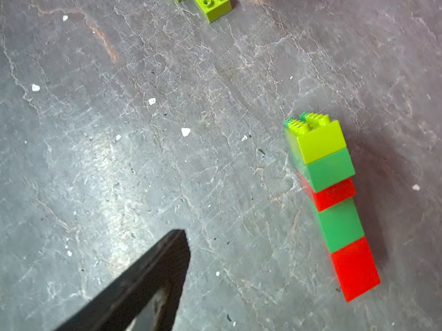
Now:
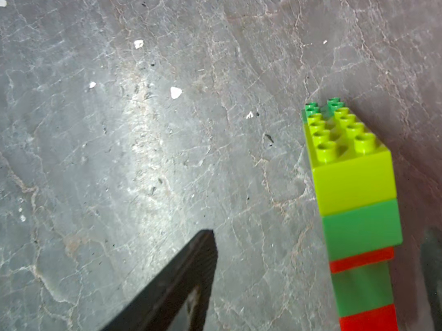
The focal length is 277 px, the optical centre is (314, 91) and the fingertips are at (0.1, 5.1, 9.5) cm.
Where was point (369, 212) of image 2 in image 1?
[332, 158]
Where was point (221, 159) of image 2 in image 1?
[227, 174]
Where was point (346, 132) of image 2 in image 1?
[313, 120]
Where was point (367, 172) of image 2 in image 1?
[327, 134]
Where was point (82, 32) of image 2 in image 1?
[105, 99]
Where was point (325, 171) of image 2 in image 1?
[302, 138]
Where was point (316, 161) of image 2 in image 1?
[298, 136]
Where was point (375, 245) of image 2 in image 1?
[339, 178]
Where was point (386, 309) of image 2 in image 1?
[361, 241]
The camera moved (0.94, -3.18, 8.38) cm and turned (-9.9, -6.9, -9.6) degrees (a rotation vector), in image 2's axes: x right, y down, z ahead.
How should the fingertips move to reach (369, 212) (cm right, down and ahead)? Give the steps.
Same point in image 1: (332, 158)
Lens distortion: small
Corrected for the turn = (332, 158) rotated by (9.9, 6.9, 9.6) degrees = (358, 114)
Shift in y = 114 - 212 = -98 px
Pixels from centre = 114 - 91 = 23 px
Depth = (focal length * move down - pixels from centre * move ahead) / shift = (277 * (-3.18) - 23 * 8.38) / (-98) = (-880.86 - 192.74) / (-98) = -1073.6 / (-98) = 11.0 cm
Right of the camera ≈ 2.2 cm
Down from the camera ≈ 4.5 cm
From the fingertips = (right, down, depth) - fingertips = (2.2, 4.5, 11.0) - (0.1, 5.1, 9.5) = (2.1, -0.6, 1.5) cm
If I closed now, would that point be between the fingertips? no
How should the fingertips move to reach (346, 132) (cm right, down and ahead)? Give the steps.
Same point in image 1: (313, 120)
Lens distortion: small
Corrected for the turn = (313, 120) rotated by (9.9, 6.9, 9.6) degrees = (346, 74)
Shift in y = 74 - 132 = -58 px
Pixels from centre = 74 - 91 = -17 px
Depth = (focal length * move down - pixels from centre * move ahead) / shift = (277 * (-3.18) - (-17) * 8.38) / (-58) = (-880.86 - (-142.46)) / (-58) = -738.4 / (-58) = 12.7 cm
Right of the camera = (x - centre x) * depth / focal length = (346 - 314) * 12.7 / 277 = 1.5 cm
Down from the camera = (y - centre y) * depth / focal length = (132 - 91) * 12.7 / 277 = 1.9 cm
From the fingertips = (right, down, depth) - fingertips = (1.5, 1.9, 12.7) - (0.1, 5.1, 9.5) = (1.4, -3.2, 3.2) cm
If I closed now, would that point be between the fingertips? no
